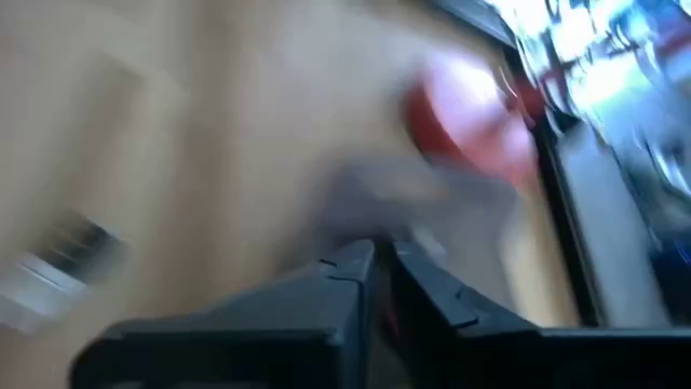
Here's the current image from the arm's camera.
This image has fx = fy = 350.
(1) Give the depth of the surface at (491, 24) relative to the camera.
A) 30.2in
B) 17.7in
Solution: B
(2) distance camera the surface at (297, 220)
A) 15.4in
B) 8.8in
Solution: B
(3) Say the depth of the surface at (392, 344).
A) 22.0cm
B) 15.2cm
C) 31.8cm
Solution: A
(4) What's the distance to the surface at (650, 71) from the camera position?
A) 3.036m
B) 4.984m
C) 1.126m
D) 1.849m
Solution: A
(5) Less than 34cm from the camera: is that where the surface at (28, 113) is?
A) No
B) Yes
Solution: B
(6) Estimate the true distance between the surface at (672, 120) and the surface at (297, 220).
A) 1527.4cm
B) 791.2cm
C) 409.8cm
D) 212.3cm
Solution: C
